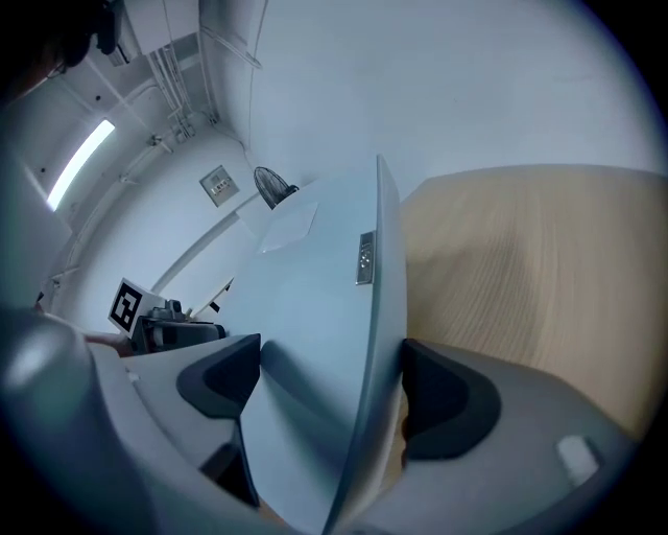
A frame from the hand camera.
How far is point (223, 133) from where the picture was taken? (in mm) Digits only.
1877
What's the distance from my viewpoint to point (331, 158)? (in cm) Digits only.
98.2
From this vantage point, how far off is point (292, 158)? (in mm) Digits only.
1353
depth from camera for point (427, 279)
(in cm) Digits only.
24.2
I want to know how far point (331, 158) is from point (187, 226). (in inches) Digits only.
98.7
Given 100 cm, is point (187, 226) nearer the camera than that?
No
